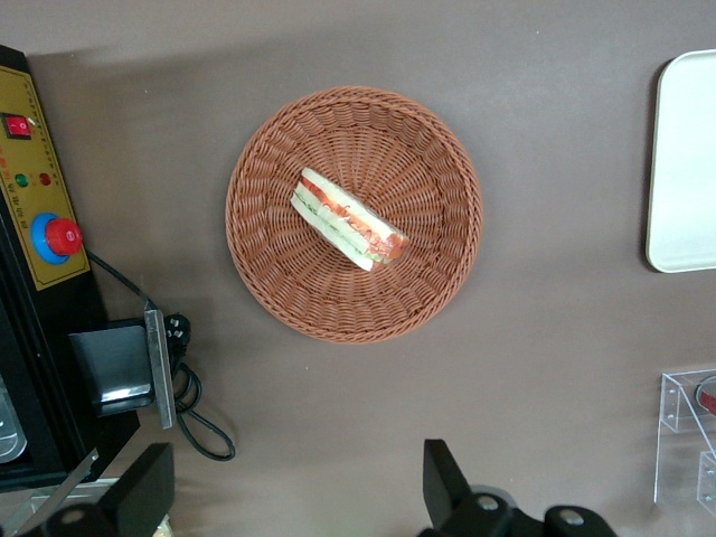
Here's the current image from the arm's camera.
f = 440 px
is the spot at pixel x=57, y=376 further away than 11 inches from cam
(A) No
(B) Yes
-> B
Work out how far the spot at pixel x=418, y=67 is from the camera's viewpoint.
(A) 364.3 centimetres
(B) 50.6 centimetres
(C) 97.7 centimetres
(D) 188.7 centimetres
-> B
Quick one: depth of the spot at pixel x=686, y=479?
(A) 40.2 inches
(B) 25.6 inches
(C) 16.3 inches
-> B
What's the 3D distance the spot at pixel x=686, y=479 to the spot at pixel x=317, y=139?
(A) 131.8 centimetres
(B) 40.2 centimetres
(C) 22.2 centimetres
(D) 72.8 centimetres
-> D
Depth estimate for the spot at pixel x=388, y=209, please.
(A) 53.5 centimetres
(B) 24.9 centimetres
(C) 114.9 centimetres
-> A
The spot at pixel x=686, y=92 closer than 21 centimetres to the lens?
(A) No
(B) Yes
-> A
